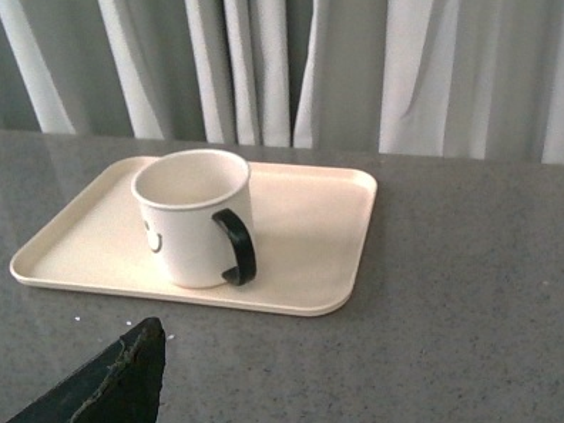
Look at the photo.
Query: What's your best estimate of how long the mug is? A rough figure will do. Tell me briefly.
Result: About 0.12 metres, I think.
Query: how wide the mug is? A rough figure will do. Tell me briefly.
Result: Looks like 0.08 metres.
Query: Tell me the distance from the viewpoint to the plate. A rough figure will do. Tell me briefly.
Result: About 0.54 metres from the camera.
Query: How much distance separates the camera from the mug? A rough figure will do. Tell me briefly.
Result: 0.42 metres.
